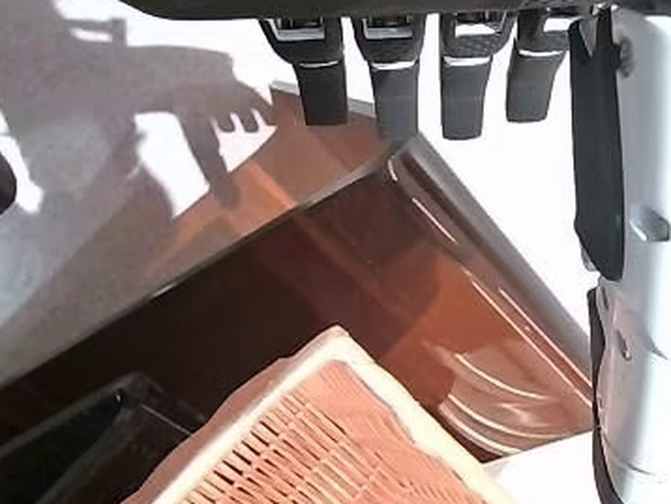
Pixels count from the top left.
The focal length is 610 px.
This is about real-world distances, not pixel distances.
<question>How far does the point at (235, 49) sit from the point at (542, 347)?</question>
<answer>A straight line from the point at (542, 347) to the point at (235, 49) would be 40.3cm long.</answer>
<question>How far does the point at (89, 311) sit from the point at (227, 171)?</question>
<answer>A straight line from the point at (227, 171) to the point at (89, 311) would be 17.1cm long.</answer>
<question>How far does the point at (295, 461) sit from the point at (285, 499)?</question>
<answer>A straight line from the point at (285, 499) to the point at (295, 461) would be 1.8cm long.</answer>
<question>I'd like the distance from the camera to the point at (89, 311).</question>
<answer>By my estimate, the point at (89, 311) is 58.4cm from the camera.</answer>
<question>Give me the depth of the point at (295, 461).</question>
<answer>In camera coordinates, the point at (295, 461) has a depth of 30.7cm.</answer>
